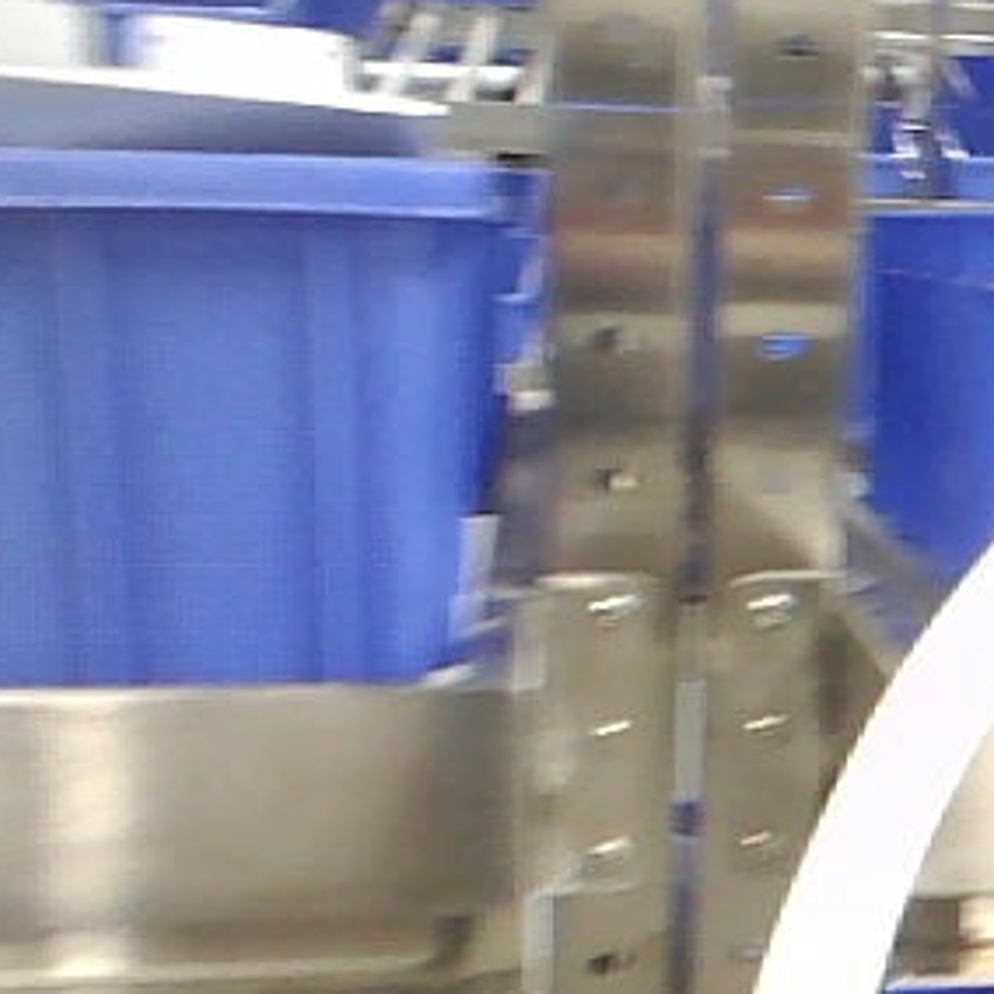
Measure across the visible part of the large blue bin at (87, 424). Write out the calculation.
Actual span ~ 14.2 cm
Endpoints: (87, 155), (87, 680)
Apparent span = 680 - 155 = 525 px
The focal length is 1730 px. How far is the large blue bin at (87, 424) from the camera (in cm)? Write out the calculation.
Depth = focal length * actual span / apparent span = 1730 * 14.2 / 525 = 46.8 cm
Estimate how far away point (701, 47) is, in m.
0.550
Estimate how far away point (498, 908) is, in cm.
49.0
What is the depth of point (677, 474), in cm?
58.8
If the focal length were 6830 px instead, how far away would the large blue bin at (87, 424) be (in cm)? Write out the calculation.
Depth = focal length * actual span / apparent span = 6830 * 14.2 / 525 = 184.7 cm
